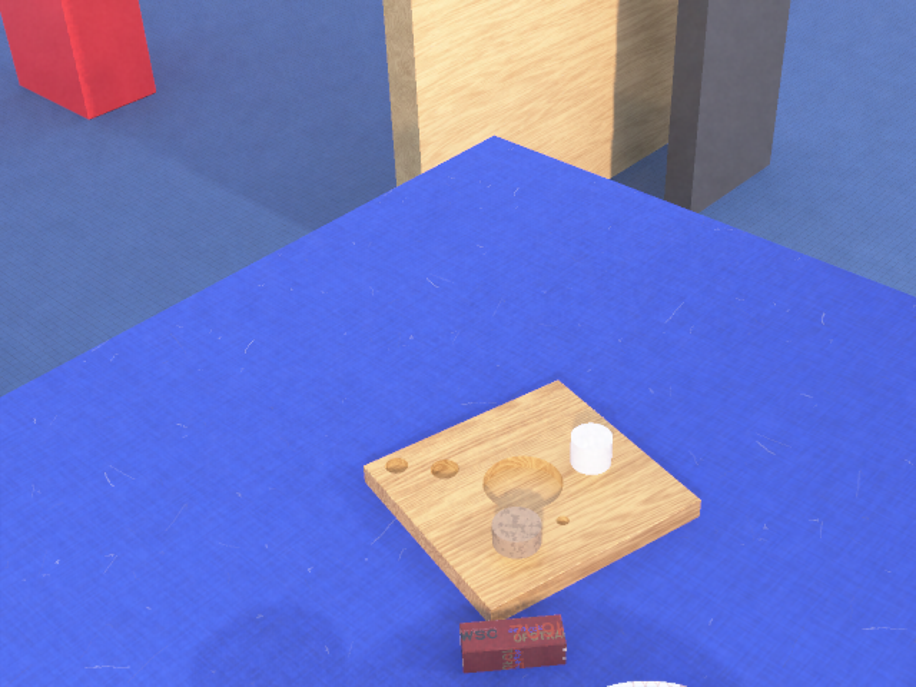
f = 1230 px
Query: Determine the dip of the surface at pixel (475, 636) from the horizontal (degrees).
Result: ~0°
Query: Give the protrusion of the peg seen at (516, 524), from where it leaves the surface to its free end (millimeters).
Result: ~14 mm
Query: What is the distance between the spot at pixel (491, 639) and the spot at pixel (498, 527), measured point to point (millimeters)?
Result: ~78 mm
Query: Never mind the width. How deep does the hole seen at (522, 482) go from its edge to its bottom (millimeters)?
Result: ~10 mm
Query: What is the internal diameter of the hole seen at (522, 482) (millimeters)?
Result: ~52 mm
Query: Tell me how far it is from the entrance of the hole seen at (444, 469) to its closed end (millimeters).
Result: ~8 mm
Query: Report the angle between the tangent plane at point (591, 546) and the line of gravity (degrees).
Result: ~89°
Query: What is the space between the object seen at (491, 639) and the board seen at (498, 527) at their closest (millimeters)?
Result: ~11 mm
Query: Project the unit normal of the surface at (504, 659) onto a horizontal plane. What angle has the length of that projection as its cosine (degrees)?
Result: ~0°
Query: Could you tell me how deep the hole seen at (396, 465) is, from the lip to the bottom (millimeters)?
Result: ~6 mm
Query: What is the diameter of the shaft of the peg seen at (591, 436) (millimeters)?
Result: ~27 mm
